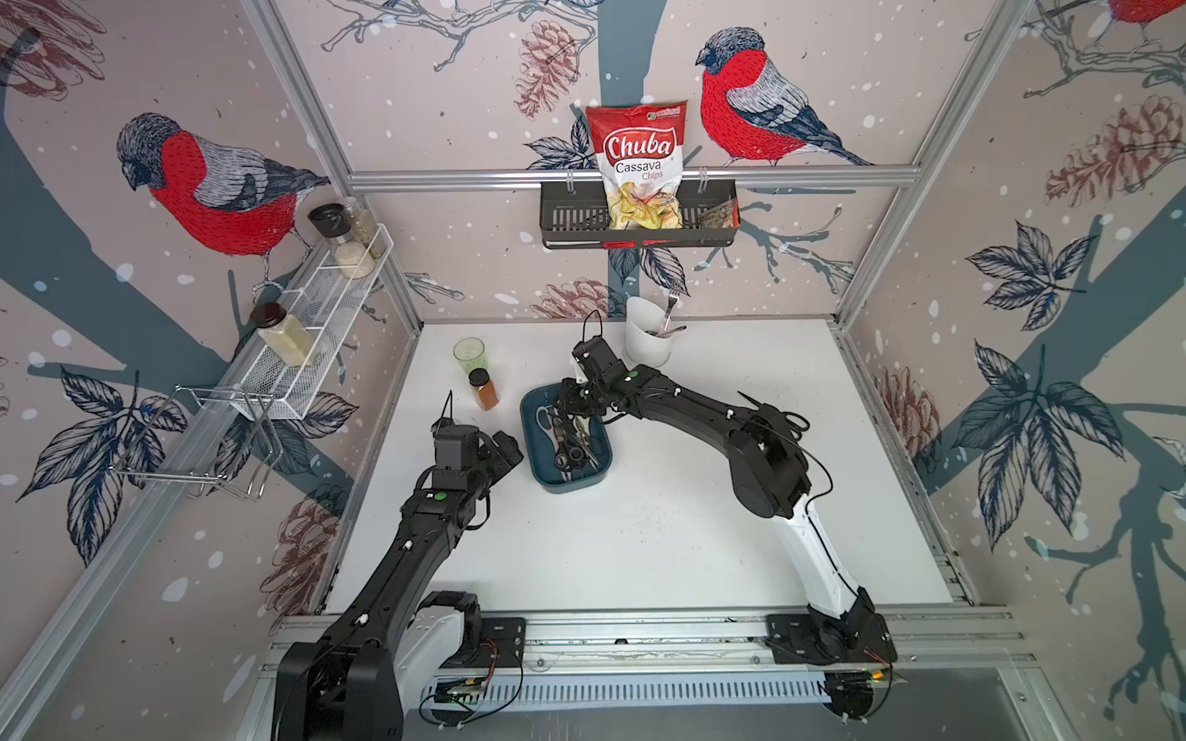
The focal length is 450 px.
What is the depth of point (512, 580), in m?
0.813
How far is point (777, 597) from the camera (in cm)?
79.8
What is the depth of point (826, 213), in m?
1.064
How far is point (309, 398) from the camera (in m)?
0.686
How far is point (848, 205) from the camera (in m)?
1.045
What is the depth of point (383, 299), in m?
1.138
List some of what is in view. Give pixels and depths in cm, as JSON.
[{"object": "pink kitchen scissors", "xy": [546, 416], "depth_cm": 101.7}, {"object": "metal wire rack", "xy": [220, 442], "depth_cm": 67.4}, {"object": "black lid spice jar", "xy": [333, 220], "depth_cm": 78.7}, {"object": "yellow spice jar brown lid", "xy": [286, 336], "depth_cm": 67.4}, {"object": "green glass cup", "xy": [471, 352], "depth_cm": 111.6}, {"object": "clear spice jar back", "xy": [365, 227], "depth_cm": 86.5}]
